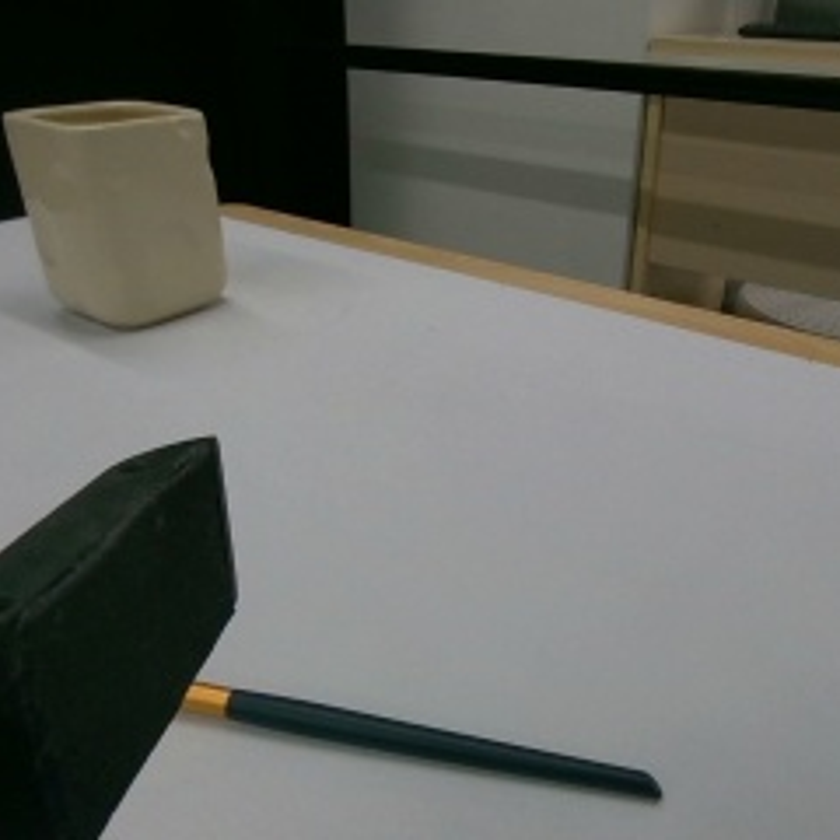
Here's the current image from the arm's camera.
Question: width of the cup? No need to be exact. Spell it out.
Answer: ten centimetres

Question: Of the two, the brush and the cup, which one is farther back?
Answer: the cup

